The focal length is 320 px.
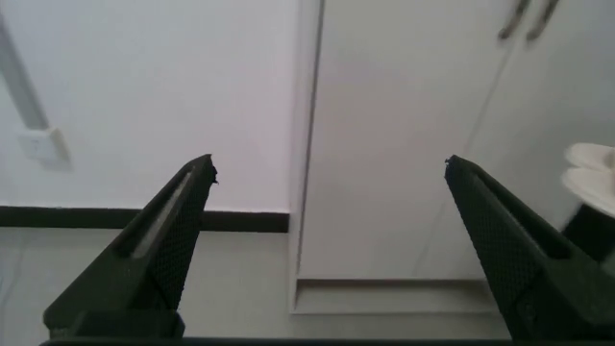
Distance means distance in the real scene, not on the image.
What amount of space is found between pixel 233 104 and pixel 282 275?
1.330 ft

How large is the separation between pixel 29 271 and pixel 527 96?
3.287 ft

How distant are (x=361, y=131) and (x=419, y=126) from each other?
79 millimetres

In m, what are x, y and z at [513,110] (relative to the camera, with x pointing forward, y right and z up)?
(0.413, 0.281, 0.089)

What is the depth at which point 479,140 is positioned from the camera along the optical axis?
438 mm

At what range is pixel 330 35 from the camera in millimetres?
343

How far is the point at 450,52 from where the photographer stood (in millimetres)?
366

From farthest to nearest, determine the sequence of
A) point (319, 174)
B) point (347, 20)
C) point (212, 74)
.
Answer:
point (212, 74) > point (319, 174) > point (347, 20)

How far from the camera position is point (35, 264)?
0.700 m

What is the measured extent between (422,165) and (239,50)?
39.3 centimetres

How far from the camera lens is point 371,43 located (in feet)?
1.155

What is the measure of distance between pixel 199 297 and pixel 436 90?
616 mm

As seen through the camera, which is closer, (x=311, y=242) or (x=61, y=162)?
(x=311, y=242)

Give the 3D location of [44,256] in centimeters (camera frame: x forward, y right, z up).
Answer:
(71.7, -60.4, -18.6)

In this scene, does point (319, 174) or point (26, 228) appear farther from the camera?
point (26, 228)

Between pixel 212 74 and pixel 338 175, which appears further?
pixel 212 74

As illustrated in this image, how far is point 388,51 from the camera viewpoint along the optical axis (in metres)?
0.359

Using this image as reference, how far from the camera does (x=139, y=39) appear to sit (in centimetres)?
56.7

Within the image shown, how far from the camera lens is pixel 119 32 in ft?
1.827

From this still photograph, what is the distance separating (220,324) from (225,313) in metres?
0.023

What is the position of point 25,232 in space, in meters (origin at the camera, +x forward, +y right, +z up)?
(0.757, -0.685, -0.137)

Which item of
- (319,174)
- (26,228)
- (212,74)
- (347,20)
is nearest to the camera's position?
(347,20)

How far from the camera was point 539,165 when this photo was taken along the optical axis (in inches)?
18.42
